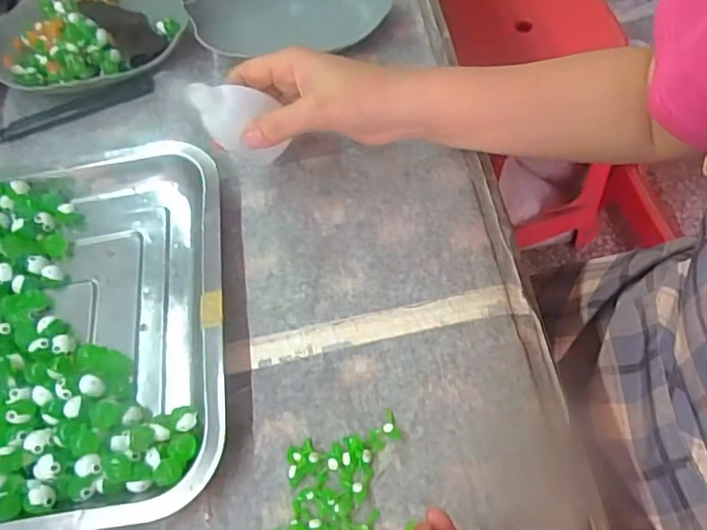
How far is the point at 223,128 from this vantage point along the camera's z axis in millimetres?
364

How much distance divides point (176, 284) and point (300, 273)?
8.7 cm

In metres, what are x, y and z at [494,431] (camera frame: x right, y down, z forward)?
(0.083, 0.098, 0.329)

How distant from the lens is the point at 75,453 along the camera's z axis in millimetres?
329

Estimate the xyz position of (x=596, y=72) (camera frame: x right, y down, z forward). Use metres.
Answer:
(0.164, -0.130, 0.378)

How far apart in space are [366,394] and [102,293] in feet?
0.660

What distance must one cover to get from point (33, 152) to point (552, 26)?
2.430ft

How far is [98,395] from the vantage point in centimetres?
35.1

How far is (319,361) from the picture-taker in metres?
0.364

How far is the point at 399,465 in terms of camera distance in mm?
327

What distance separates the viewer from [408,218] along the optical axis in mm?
402

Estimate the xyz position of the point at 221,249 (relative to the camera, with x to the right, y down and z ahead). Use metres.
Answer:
(-0.093, -0.011, 0.409)

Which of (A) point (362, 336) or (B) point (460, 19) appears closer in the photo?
(A) point (362, 336)

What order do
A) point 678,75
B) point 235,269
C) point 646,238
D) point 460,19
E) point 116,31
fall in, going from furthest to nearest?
1. point 646,238
2. point 460,19
3. point 116,31
4. point 235,269
5. point 678,75

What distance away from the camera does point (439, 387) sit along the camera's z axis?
344 mm

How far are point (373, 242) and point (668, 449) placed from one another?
0.779 feet

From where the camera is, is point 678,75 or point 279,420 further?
point 279,420

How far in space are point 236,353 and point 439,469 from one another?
0.147 meters

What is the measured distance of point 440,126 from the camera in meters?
0.385

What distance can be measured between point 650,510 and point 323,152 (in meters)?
0.342

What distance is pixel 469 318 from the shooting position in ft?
1.190

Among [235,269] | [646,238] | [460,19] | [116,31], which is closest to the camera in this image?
[235,269]
